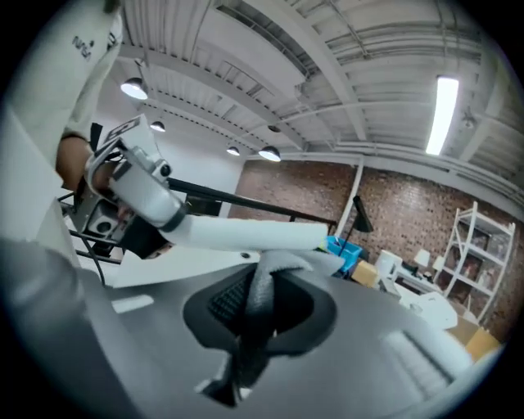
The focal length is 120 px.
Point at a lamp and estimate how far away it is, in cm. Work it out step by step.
Location: (270, 151)
Edges: (262, 149), (280, 157)
Size in the image = sqrt((280 - 262)^2 + (157 - 149)^2) = 20 px
Real size: about 42.6 cm
Depth = focal length * real size / size in the image = 120 * 42.6 / 20 = 255.6 cm
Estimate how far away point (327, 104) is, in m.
1.67
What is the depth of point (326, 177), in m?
2.85
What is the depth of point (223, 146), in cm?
528.2
